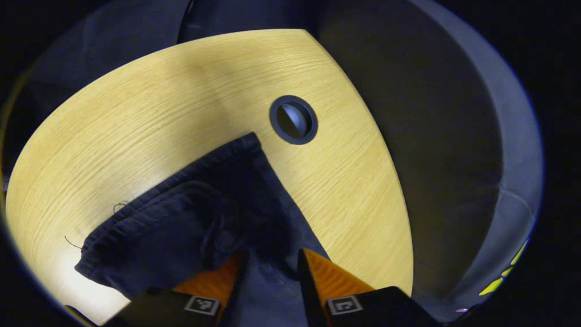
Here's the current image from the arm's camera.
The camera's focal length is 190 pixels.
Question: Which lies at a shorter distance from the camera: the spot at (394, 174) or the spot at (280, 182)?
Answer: The spot at (280, 182)

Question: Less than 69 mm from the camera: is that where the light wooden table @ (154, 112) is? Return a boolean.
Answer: False

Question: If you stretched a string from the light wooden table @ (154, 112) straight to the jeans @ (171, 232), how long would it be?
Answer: About 148 mm

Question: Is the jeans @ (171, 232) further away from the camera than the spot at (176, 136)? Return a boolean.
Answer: False

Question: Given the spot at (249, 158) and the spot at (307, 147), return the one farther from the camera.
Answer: The spot at (307, 147)

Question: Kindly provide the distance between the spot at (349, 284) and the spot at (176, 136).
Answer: About 211 mm

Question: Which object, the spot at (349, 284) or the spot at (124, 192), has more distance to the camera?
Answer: The spot at (124, 192)

